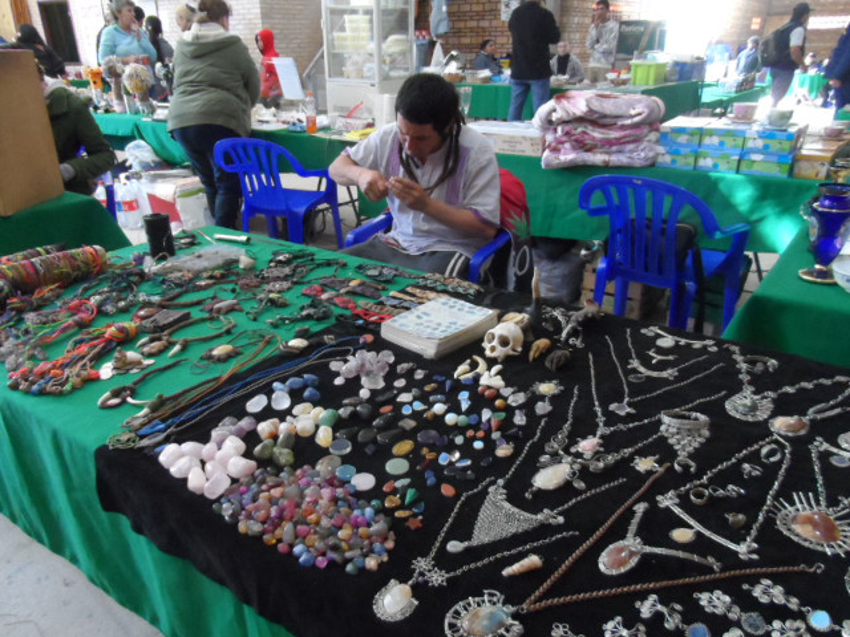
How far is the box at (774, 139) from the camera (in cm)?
273.0
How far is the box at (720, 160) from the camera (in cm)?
286.4
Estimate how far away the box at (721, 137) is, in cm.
282.4
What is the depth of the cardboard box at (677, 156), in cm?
295.5
